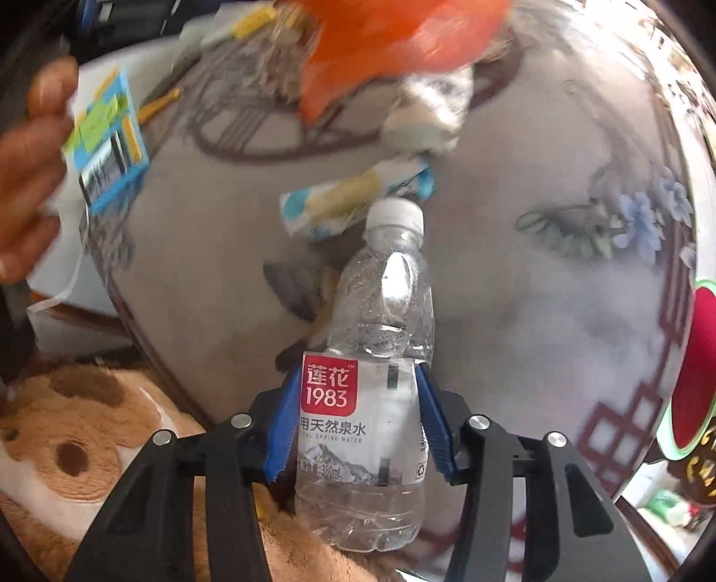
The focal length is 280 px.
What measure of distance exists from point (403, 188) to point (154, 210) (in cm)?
28.3

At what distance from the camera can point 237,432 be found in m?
0.070

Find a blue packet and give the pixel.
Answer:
[108,143]

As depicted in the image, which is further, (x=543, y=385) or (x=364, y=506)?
(x=543, y=385)

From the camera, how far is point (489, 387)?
14.0cm

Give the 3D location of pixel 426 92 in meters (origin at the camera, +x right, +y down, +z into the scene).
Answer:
(0.041, -0.126, 0.127)

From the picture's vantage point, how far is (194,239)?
0.213 meters

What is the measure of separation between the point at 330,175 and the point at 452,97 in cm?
10.3

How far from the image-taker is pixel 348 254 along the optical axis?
172 millimetres

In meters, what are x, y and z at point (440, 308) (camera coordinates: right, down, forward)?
(0.047, 0.004, 0.154)

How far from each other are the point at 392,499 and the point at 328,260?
141mm

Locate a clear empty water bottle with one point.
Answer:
(372, 403)

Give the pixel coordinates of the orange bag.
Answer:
[394,49]

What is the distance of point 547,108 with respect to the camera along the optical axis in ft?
0.489

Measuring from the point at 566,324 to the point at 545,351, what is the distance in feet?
0.072

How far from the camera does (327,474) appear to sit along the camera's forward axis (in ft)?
0.307

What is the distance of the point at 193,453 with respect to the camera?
6.3cm

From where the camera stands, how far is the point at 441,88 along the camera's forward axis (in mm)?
126

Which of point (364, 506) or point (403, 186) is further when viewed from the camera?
point (403, 186)

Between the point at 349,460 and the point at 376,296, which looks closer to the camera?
the point at 349,460
